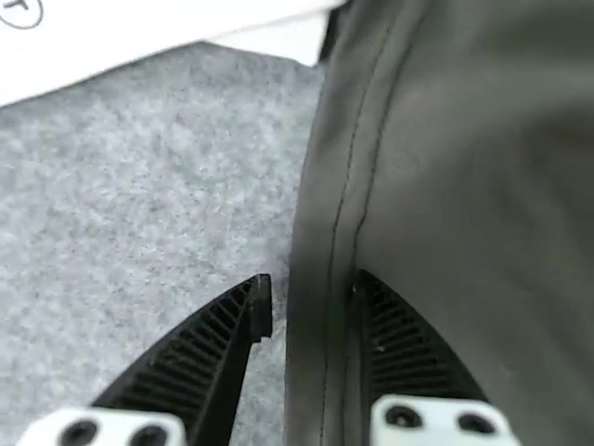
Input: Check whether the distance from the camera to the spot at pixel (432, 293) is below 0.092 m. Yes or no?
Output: No
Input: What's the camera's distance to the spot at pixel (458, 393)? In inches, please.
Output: 3.2 in
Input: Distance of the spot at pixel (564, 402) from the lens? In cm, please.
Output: 13.2 cm
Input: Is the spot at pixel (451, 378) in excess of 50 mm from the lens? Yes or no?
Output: Yes
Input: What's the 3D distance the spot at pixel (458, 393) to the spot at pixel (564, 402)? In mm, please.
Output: 79 mm
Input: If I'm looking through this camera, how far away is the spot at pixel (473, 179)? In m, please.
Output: 0.112 m
